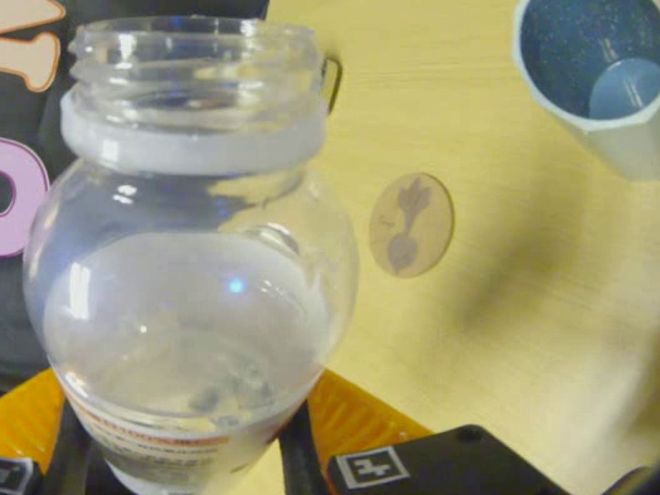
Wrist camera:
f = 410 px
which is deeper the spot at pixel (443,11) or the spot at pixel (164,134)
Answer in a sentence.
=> The spot at pixel (443,11) is further.
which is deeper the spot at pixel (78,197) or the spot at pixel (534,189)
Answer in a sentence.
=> The spot at pixel (534,189) is further.
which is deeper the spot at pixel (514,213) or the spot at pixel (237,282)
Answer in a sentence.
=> The spot at pixel (514,213) is further.
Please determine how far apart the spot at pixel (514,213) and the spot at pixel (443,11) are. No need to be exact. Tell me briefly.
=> Straight line: 225 mm.
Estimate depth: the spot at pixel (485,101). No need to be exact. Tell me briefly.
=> Maybe 299 mm.
